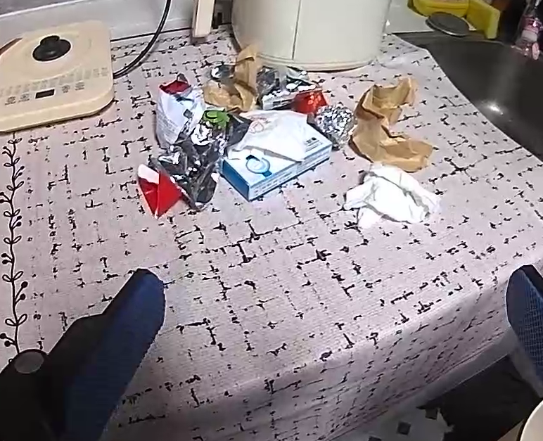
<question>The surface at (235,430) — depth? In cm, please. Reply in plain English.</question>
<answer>Around 35.6 cm.</answer>
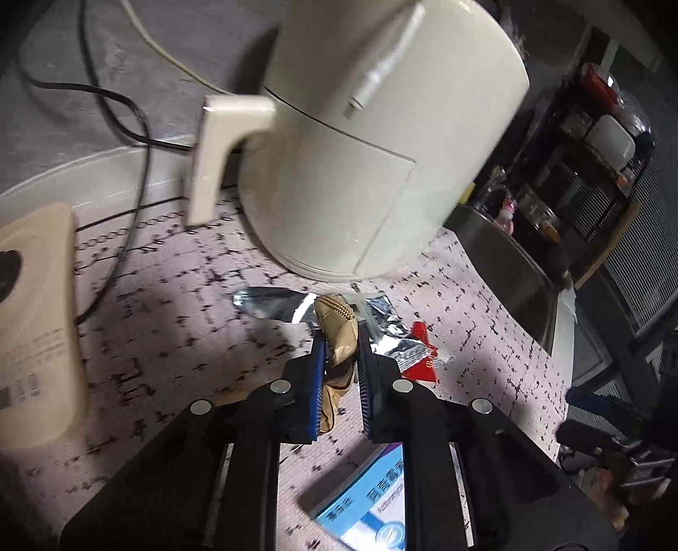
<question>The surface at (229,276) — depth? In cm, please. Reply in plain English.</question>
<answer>Around 20.6 cm.</answer>
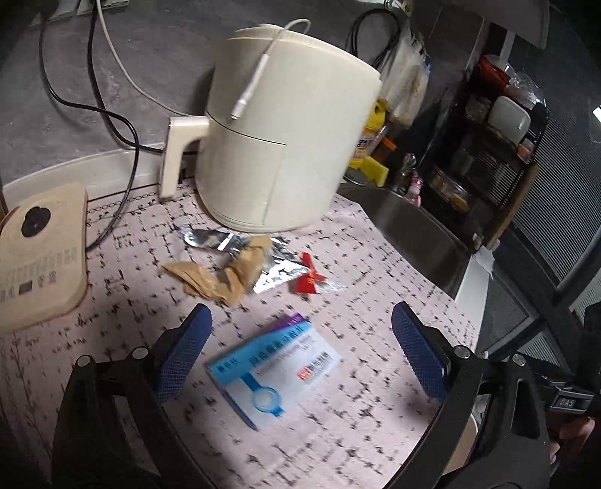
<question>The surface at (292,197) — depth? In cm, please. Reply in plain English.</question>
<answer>Around 28.6 cm.</answer>
